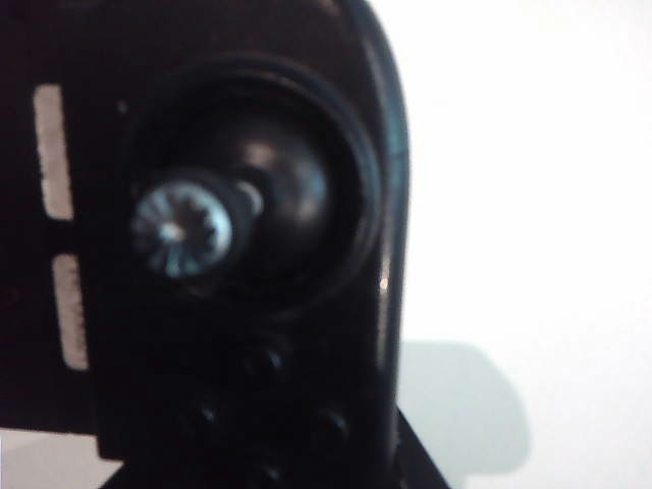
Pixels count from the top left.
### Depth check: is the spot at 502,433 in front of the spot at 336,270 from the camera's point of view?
No.

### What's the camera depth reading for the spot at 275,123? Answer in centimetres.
Roughly 6.1 cm.

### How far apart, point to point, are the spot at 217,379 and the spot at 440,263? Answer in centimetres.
Roughly 5.4 cm.

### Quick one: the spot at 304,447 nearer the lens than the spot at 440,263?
Yes.

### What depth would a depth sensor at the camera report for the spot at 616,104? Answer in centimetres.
Roughly 8.7 cm.

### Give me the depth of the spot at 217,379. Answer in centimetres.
Roughly 6.9 cm.

